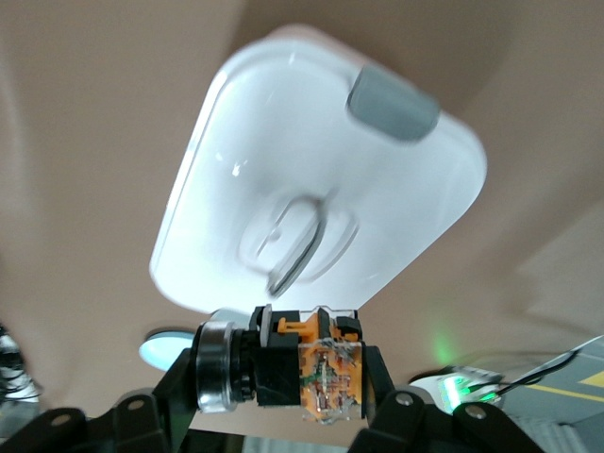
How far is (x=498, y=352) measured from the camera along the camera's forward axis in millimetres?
832

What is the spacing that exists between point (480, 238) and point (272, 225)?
0.38 meters

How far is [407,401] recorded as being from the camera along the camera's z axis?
109mm

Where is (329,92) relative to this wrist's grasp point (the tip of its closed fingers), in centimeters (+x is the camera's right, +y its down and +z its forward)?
(2.8, -15.2, 8.5)

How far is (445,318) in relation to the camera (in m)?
0.73

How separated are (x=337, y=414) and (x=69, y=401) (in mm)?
1298

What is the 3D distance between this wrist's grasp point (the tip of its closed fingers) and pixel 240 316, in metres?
0.29

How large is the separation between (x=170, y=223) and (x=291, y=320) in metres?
0.22

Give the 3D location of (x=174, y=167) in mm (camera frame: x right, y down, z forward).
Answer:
(-172, -80, 481)

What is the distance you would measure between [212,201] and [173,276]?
122 millimetres

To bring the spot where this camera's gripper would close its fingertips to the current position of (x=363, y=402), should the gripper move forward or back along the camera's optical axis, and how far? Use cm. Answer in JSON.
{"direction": "back", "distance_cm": 2.3}

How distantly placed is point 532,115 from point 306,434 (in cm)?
124.5

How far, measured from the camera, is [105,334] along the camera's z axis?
0.81 metres

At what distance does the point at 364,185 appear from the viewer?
30.4cm

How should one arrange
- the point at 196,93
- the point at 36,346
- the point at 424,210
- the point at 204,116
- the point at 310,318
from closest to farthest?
1. the point at 310,318
2. the point at 204,116
3. the point at 424,210
4. the point at 196,93
5. the point at 36,346

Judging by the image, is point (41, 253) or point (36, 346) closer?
point (41, 253)

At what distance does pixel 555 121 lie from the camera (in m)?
0.43

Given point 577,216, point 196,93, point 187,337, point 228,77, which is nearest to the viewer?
point 228,77

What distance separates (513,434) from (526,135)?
0.44 meters

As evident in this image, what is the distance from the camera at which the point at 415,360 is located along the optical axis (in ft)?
2.84

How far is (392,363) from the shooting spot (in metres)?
0.88

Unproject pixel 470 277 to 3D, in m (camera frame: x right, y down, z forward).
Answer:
(0.292, 0.088, 0.638)

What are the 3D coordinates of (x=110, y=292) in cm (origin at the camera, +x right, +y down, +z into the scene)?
(-36.5, 12.1, 68.5)

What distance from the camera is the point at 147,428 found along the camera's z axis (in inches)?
3.82

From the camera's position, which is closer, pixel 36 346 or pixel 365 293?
pixel 365 293

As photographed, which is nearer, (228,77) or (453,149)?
(228,77)

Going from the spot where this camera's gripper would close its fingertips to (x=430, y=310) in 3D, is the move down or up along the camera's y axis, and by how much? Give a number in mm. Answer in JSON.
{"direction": "down", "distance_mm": 101}
